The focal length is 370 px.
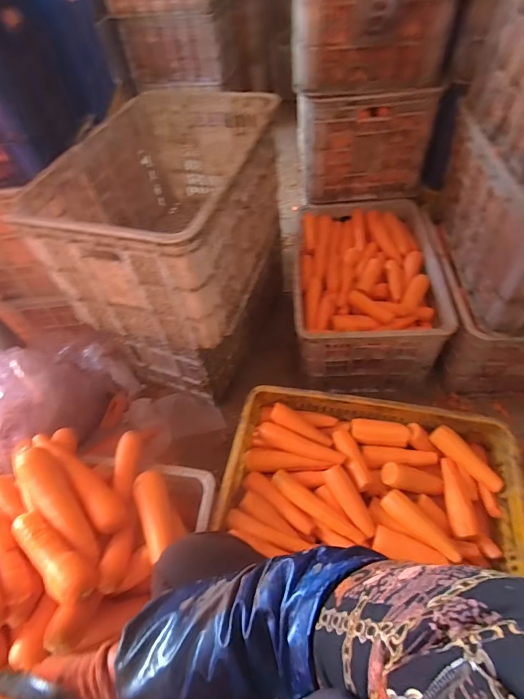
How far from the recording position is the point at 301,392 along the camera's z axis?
0.797 meters

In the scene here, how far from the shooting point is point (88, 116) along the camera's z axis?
0.944 meters

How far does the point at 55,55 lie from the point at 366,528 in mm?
1174

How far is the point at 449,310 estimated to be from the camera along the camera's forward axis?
0.912m

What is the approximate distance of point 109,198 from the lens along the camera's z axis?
0.882 m

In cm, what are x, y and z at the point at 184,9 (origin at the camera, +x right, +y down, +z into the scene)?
(-37.4, -165.1, 181.2)

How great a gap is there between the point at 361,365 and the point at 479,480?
410 millimetres

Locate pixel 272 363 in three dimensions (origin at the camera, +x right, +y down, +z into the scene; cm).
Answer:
(3.2, 4.2, 114.7)

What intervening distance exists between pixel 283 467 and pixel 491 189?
0.732 meters

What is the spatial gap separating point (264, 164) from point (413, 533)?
796mm

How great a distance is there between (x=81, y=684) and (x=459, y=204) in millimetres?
1168

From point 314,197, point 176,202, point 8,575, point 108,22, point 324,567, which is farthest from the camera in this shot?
point 108,22

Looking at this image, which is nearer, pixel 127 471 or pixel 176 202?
pixel 127 471

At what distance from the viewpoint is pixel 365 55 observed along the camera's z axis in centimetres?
90.4

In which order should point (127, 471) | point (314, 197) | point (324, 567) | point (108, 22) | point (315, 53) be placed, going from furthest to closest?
point (108, 22)
point (314, 197)
point (315, 53)
point (127, 471)
point (324, 567)

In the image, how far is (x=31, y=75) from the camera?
0.744 meters

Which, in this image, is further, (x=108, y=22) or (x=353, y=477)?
(x=108, y=22)

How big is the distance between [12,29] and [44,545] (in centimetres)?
90.4

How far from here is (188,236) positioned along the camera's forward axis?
1.785 feet

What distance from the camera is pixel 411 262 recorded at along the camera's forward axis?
1071 millimetres

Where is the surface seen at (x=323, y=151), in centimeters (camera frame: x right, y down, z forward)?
(17.8, -57.5, 108.4)

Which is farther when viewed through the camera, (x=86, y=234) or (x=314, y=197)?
(x=314, y=197)

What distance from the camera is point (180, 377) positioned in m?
1.016
